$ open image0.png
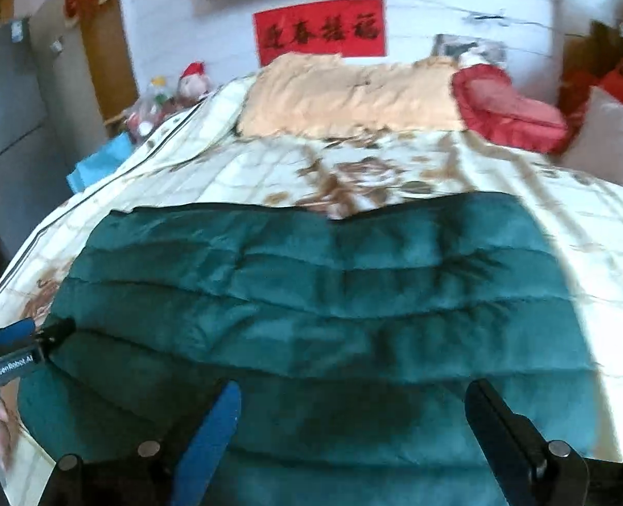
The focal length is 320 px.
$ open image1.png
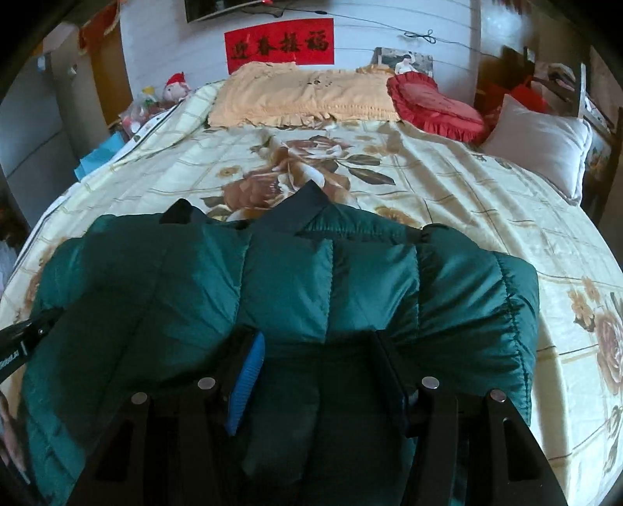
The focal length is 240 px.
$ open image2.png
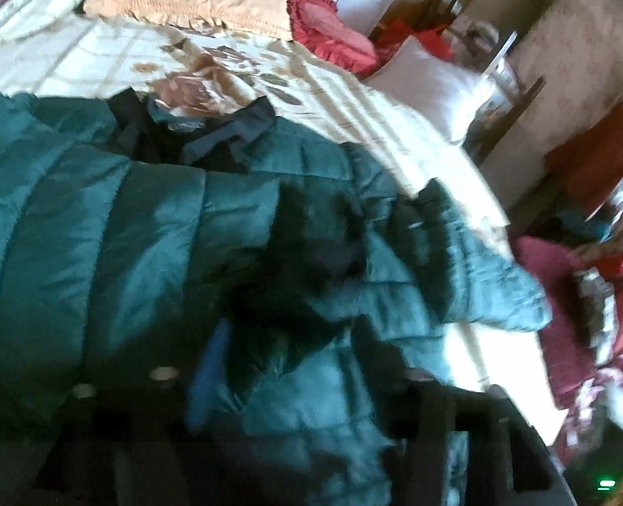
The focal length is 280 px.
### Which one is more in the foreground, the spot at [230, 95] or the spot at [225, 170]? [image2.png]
The spot at [225, 170].

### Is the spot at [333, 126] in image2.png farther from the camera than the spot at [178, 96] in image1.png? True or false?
False.

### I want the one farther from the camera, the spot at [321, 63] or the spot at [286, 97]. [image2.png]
The spot at [321, 63].

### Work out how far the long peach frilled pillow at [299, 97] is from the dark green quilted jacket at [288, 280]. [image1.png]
76.6 centimetres.

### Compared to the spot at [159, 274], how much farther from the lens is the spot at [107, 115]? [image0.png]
114.8 centimetres.

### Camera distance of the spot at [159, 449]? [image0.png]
6.2 centimetres.

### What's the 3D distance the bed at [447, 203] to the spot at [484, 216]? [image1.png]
5.4 centimetres.

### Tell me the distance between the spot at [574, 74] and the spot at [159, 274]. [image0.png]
129.5 centimetres.

